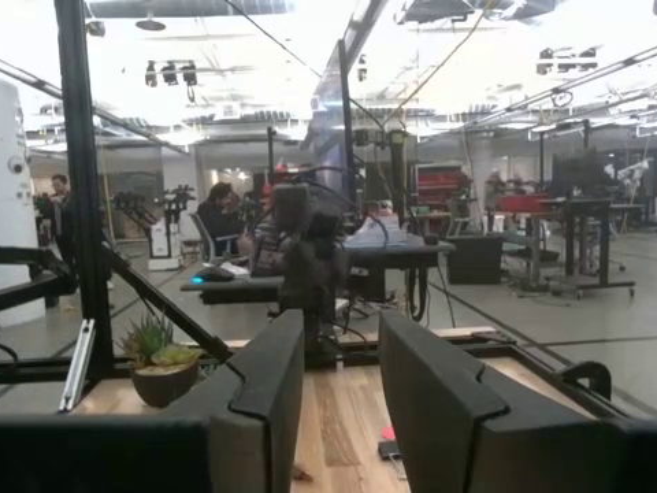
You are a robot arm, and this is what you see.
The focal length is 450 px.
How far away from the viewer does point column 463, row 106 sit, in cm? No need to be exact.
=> 477 cm
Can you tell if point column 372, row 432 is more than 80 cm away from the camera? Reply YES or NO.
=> NO
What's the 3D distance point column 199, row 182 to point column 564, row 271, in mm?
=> 3955 mm
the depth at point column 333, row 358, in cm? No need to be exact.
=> 78 cm
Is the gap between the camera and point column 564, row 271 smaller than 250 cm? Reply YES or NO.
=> NO
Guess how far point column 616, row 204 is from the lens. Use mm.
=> 4770 mm
